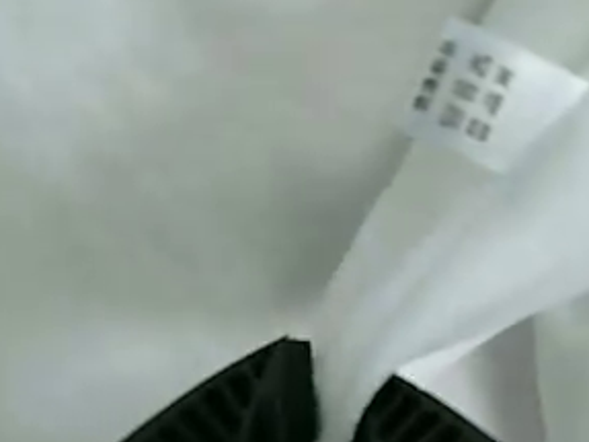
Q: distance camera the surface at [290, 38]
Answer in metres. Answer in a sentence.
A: The range from the camera to the surface at [290, 38] is 0.149 metres.
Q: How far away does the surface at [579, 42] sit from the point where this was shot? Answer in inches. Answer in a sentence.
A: From the viewpoint of this photo, the surface at [579, 42] is 5.3 inches away.
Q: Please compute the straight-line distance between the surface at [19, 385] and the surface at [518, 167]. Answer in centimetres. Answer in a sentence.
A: The estimated distance from the surface at [518, 167] to the surface at [19, 385] is 10.2 centimetres.
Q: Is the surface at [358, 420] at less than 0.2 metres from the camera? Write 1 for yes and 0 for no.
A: 1
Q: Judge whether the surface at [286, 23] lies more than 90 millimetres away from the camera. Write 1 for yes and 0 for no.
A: 1
